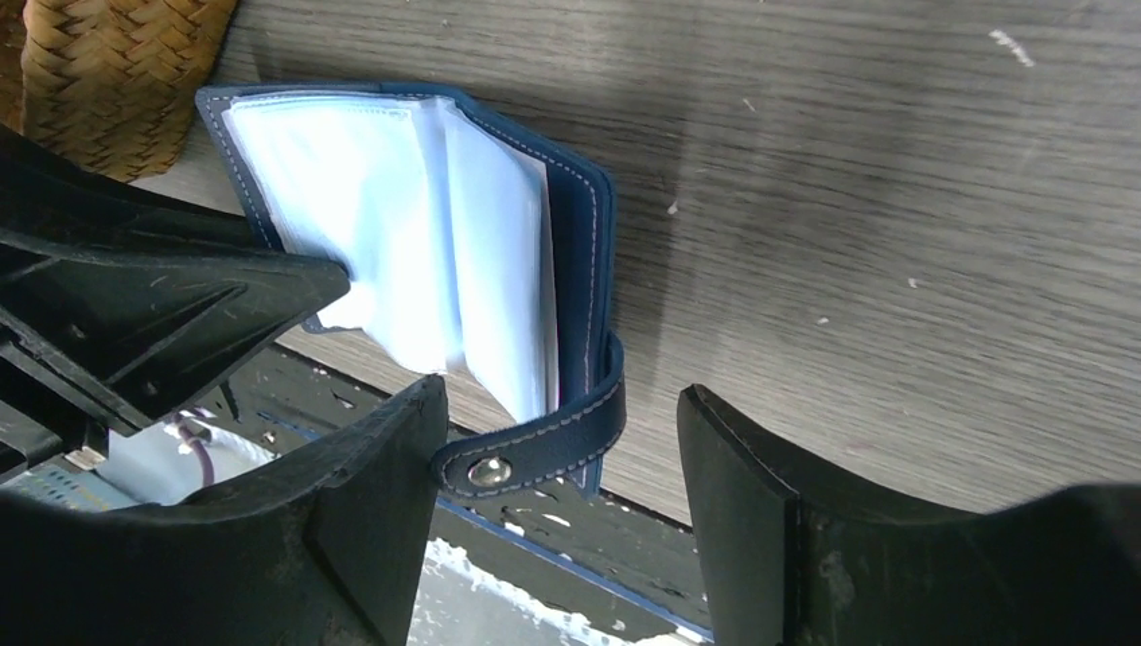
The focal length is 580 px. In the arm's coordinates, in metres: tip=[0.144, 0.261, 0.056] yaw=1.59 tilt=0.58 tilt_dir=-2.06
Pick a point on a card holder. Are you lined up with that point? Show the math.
Card holder: pixel (493, 463)
Where the gripper would land: (561, 391)
Offset right in the picture ≈ 0.001 m
Offset up in the picture ≈ 0.002 m
Picture right, in the arm's axes = (cos(yaw), sin(yaw)) = (cos(1.59), sin(1.59)) = (-0.019, 1.000)
Picture up, in the arm's axes = (-sin(yaw), cos(yaw)) = (-1.000, -0.019)
Move = offset right × picture right + offset up × picture up = 0.001 × (-0.019, 1.000) + 0.002 × (-1.000, -0.019) = (-0.002, 0.001) m
Target = tip + move = (0.144, 0.261) + (-0.002, 0.001) = (0.142, 0.262) m
Length of the move = √((-0.002)² + 0.001²) = 0.002 m
Lined up (within 0.02 m)? 0.002 < 0.02, so yes
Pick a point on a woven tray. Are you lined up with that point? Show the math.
Woven tray: pixel (105, 59)
Where the gripper would land: (561, 391)
Offset right in the picture ≈ -0.148 m
Offset up in the picture ≈ 0.066 m
Picture right, in the arm's axes = (cos(yaw), sin(yaw)) = (cos(1.59), sin(1.59)) = (-0.019, 1.000)
Picture up, in the arm's axes = (-sin(yaw), cos(yaw)) = (-1.000, -0.019)
Move = offset right × picture right + offset up × picture up = -0.148 × (-0.019, 1.000) + 0.066 × (-1.000, -0.019) = (-0.063, -0.149) m
Target = tip + move = (0.144, 0.261) + (-0.063, -0.149) = (0.081, 0.112) m
Length of the move = √((-0.063)² + (-0.149)²) = 0.162 m
Lined up (within 0.02 m)? 0.162 ≥ 0.02, so no
